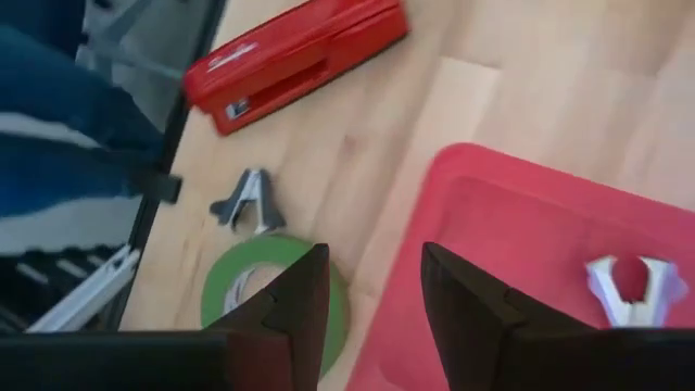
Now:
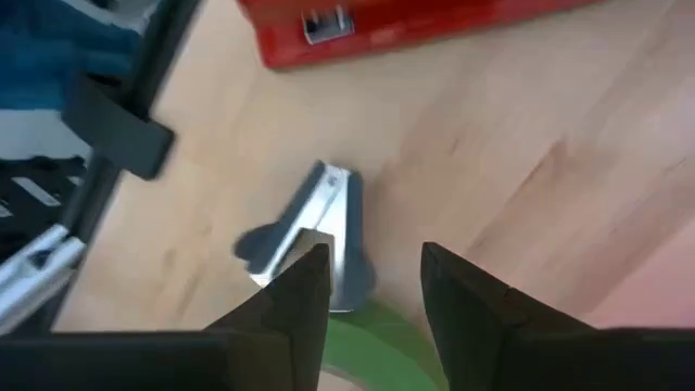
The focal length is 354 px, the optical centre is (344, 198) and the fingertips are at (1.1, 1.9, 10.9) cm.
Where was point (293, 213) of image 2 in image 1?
[237, 193]
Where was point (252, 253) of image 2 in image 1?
[220, 211]
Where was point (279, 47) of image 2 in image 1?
[223, 123]
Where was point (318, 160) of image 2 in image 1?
[247, 168]
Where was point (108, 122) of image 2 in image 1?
[149, 179]
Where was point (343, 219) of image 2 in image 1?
[259, 191]
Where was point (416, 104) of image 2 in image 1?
[285, 135]
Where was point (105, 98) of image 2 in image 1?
[147, 169]
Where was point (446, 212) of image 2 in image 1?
[307, 180]
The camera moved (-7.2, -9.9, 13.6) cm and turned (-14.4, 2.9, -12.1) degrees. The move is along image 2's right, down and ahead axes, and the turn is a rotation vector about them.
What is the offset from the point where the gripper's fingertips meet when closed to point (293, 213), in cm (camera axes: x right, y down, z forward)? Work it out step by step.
In image 1: (237, 193)
Lens distortion: small
Without the rotation = (237, 193) rotated by (14.4, -2.9, 12.1) degrees = (225, 75)
Parallax in y = 75 - 213 = -138 px
Pixels from centre = 75 - 198 = -123 px
Depth = (focal length * move down - pixels from centre * move ahead) / parallax = (354 * (-9.9) - (-123) * 13.6) / (-138) = (-3504.6 - (-1672.8)) / (-138) = -1831.8 / (-138) = 13.3 cm
Right of the camera = (x - centre x) * depth / focal length = (293 - 344) * 13.3 / 354 = -1.9 cm
Down from the camera = (y - centre y) * depth / focal length = (213 - 198) * 13.3 / 354 = 0.6 cm
Offset = (right, down, depth) - fingertips = (-1.9, 0.6, 13.3) - (1.1, 1.9, 10.9) = (-3.0, -1.3, 2.4) cm
Between the fingers? no
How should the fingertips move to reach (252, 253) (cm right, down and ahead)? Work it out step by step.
In image 1: (220, 211)
Lens distortion: small
Without the rotation = (220, 211) rotated by (14.4, -2.9, 12.1) degrees = (205, 91)
Parallax in y = 91 - 253 = -162 px
Pixels from centre = 91 - 198 = -107 px
Depth = (focal length * move down - pixels from centre * move ahead) / parallax = (354 * (-9.9) - (-107) * 13.6) / (-162) = (-3504.6 - (-1455.2)) / (-162) = -2049.4 / (-162) = 12.7 cm
Right of the camera = (x - centre x) * depth / focal length = (252 - 344) * 12.7 / 354 = -3.3 cm
Down from the camera = (y - centre y) * depth / focal length = (253 - 198) * 12.7 / 354 = 2.0 cm
Offset = (right, down, depth) - fingertips = (-3.3, 2.0, 12.7) - (1.1, 1.9, 10.9) = (-4.4, 0.1, 1.8) cm
Between the fingers? no
